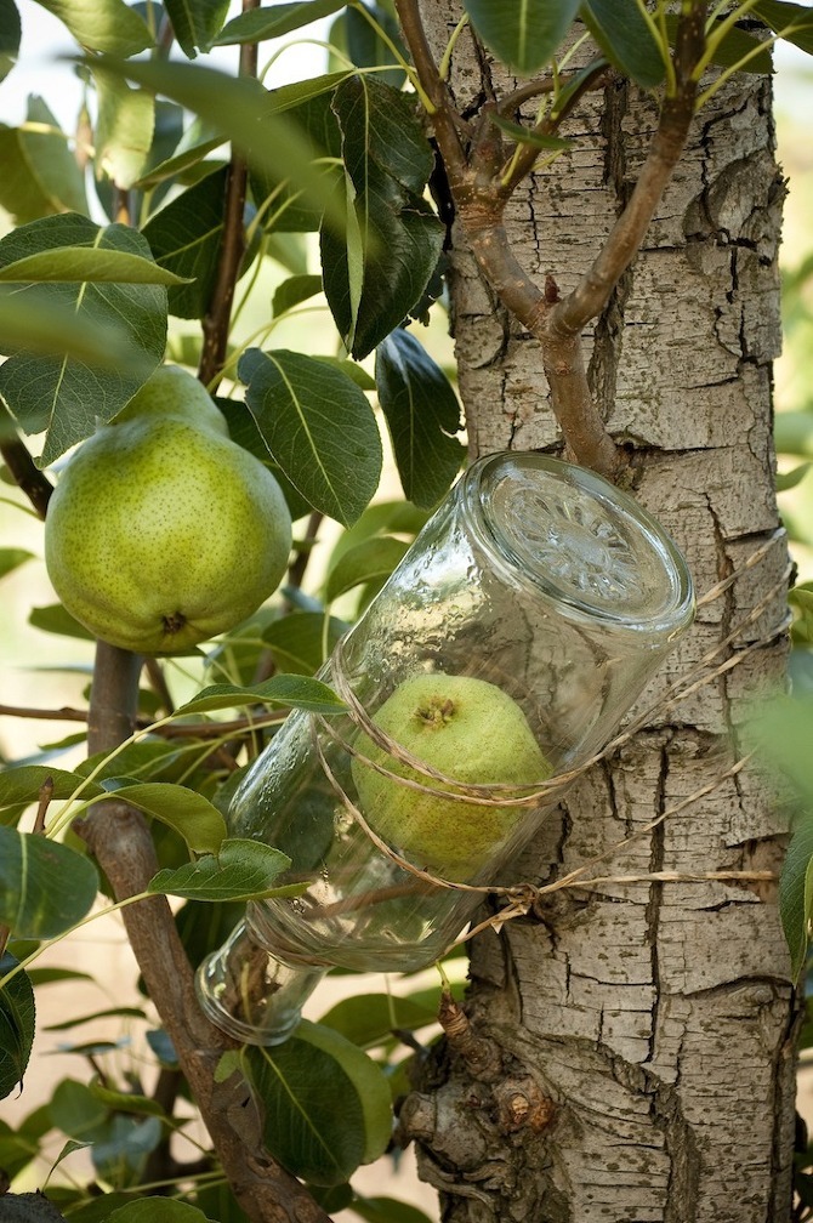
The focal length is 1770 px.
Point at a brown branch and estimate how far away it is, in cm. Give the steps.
Pixel: (227, 246)
Opposite edges: (209, 386), (257, 0)
Size in pixels = sqrt((257 - 209)**2 + (386 - 0)**2) = 389 px
True size ~ 14.0 cm
Depth = focal length * true size / size in pixels = 1770 * 14.0 / 389 = 63.7 cm
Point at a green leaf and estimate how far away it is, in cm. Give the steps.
Pixel: (379, 215)
Opposite edges: (371, 350), (381, 84)
Size in pixels = sqrt((381 - 371)**2 + (350 - 84)**2) = 266 px
True size ~ 8.3 cm
Depth = focal length * true size / size in pixels = 1770 * 8.3 / 266 = 55.2 cm
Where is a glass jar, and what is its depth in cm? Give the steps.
Pixel: (482, 643)
Opposite edges: (232, 1035), (619, 491)
Size in pixels = sqrt((619 - 232)**2 + (1035 - 491)**2) = 668 px
True size ~ 20.3 cm
Depth = focal length * true size / size in pixels = 1770 * 20.3 / 668 = 53.8 cm
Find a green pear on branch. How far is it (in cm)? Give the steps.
Pixel: (165, 522)
Opposite edges: (148, 652), (185, 370)
Size in pixels = sqrt((185 - 148)**2 + (652 - 370)**2) = 284 px
True size ~ 9.1 cm
Depth = focal length * true size / size in pixels = 1770 * 9.1 / 284 = 56.7 cm
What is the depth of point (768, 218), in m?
0.575
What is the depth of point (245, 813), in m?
0.578
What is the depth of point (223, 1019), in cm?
60.1
